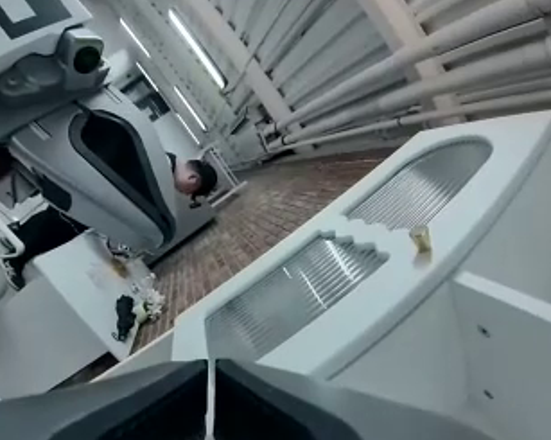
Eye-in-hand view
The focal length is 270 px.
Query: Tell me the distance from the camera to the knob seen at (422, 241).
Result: 266 mm
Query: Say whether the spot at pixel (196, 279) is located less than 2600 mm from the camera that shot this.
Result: Yep
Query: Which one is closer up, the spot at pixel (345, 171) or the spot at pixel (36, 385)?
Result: The spot at pixel (36, 385)
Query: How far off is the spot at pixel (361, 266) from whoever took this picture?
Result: 332 mm
